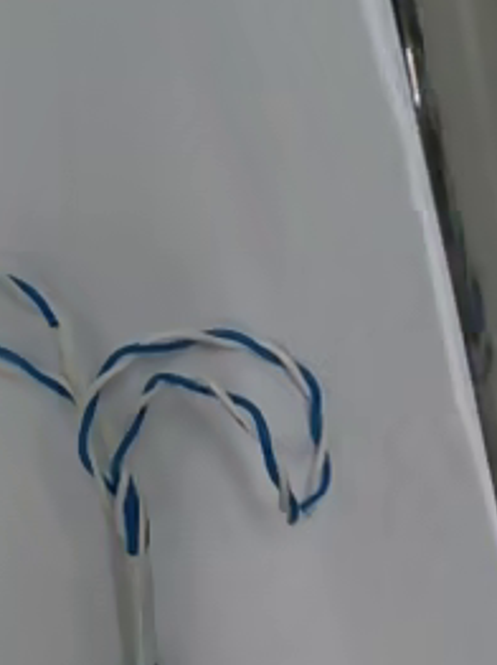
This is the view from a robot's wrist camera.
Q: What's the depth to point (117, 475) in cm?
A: 14.0
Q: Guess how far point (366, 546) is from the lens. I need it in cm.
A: 14.5
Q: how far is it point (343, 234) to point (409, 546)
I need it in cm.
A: 4.6
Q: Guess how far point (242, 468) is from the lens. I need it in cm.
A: 14.1
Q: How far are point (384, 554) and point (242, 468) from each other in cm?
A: 2.5
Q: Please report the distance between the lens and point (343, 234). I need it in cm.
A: 13.5
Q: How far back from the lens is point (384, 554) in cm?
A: 14.6
